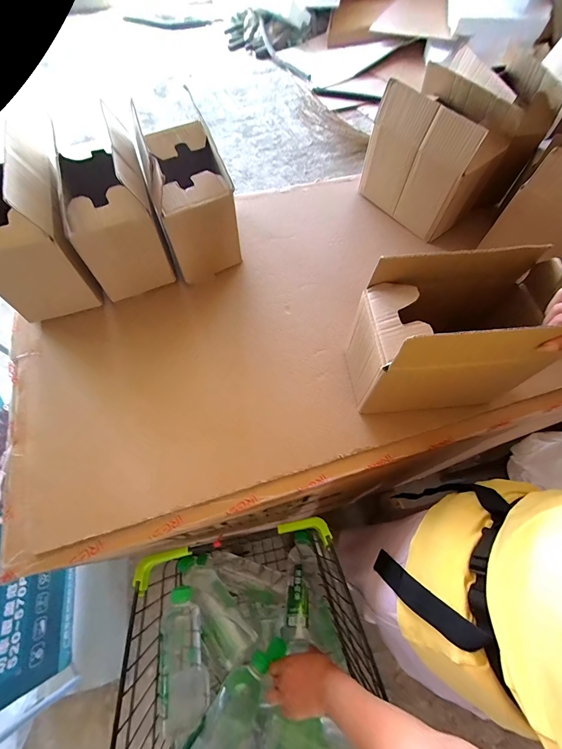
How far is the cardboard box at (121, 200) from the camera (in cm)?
56.6
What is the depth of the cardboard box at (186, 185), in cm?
61.0
